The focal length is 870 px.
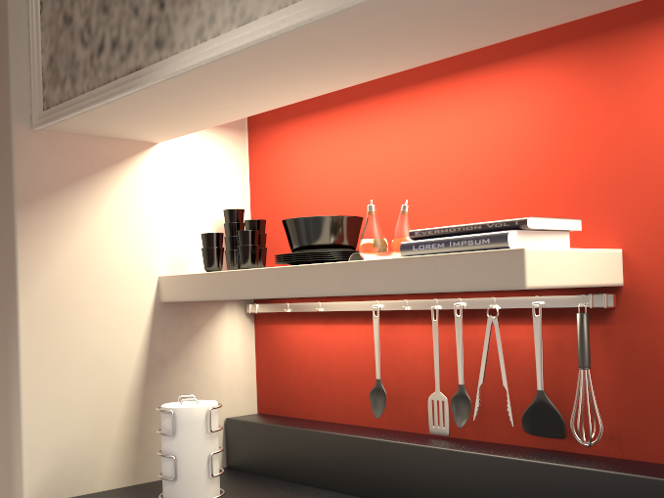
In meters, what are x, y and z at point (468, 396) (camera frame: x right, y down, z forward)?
(0.35, 0.38, 2.22)

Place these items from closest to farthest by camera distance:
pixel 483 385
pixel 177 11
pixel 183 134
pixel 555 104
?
pixel 177 11
pixel 555 104
pixel 483 385
pixel 183 134

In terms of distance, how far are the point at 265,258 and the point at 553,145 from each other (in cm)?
101

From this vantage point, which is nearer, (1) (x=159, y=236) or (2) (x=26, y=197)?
(2) (x=26, y=197)

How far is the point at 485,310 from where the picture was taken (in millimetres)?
2243

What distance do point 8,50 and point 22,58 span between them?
43mm

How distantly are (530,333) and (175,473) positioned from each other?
37.0 inches

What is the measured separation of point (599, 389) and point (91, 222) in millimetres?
1509

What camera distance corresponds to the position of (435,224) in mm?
2371

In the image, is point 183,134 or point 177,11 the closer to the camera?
point 177,11

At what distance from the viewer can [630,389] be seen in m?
1.95

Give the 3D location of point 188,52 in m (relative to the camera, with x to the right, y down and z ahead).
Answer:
(-0.31, -0.43, 1.90)

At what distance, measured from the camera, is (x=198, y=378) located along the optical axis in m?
2.79

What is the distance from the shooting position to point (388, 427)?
2.49 meters

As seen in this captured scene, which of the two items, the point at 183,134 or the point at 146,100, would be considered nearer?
the point at 146,100

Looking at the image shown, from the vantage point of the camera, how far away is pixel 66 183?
2.53 meters

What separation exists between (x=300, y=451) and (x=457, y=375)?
0.56 m

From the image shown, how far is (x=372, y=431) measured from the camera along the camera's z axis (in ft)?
8.06

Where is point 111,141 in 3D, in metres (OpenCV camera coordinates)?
(-0.67, -0.33, 2.64)

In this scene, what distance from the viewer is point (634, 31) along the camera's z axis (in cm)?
196

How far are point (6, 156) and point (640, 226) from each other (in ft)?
5.60

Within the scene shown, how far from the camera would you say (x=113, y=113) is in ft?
7.57

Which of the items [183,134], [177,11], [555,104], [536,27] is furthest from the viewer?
[183,134]
